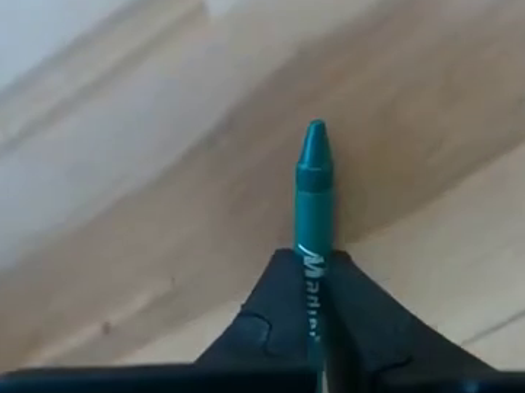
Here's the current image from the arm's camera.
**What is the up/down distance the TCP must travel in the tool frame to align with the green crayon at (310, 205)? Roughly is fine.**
Up: 21 mm

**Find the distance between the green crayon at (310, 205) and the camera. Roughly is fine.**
Roughly 94 mm

